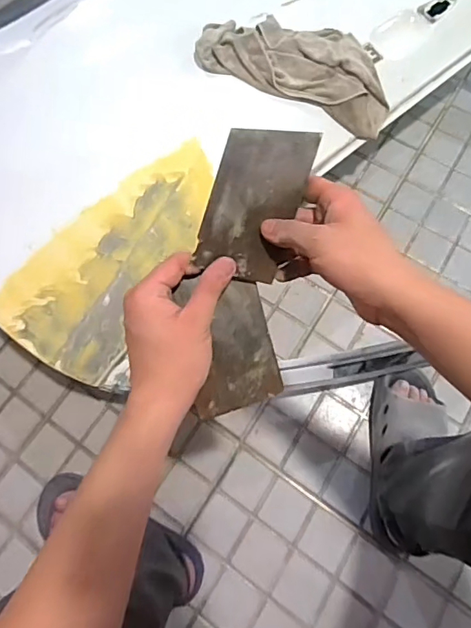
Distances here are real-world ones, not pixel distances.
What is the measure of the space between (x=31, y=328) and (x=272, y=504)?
0.497 metres

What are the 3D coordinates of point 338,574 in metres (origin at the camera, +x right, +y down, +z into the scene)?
(0.169, 0.409, 0.891)

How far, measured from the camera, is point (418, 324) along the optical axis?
350 mm

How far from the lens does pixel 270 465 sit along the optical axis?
0.932m

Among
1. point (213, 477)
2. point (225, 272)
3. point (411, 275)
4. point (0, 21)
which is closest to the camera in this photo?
point (411, 275)

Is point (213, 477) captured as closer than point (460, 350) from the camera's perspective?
No

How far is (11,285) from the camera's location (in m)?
0.828

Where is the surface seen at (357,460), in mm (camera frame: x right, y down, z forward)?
(216, 248, 926)

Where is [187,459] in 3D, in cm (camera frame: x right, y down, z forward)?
(-8.0, 24.1, 93.0)

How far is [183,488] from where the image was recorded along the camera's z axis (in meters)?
0.924

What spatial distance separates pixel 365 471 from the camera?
92.1cm

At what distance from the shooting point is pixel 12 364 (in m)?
1.003

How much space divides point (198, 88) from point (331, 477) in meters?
0.748

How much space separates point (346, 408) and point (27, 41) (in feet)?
3.173

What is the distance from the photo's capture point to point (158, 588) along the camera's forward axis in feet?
2.226

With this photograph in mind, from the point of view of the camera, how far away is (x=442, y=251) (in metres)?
0.995

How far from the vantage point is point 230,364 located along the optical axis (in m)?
0.445

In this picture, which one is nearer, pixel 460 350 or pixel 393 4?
pixel 460 350

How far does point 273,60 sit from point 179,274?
24.86 inches

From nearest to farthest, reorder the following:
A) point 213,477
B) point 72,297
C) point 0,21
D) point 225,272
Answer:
point 225,272 < point 72,297 < point 213,477 < point 0,21

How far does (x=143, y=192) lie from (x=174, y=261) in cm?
47.7

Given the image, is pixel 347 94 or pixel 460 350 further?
pixel 347 94

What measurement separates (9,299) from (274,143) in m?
0.600
